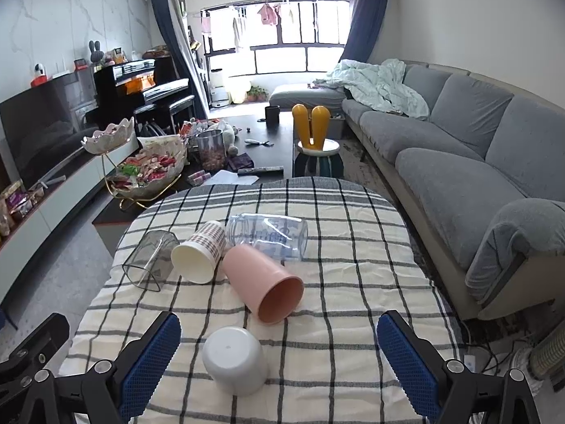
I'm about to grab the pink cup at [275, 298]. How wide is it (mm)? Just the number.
64

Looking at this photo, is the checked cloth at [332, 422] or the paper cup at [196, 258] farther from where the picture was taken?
paper cup

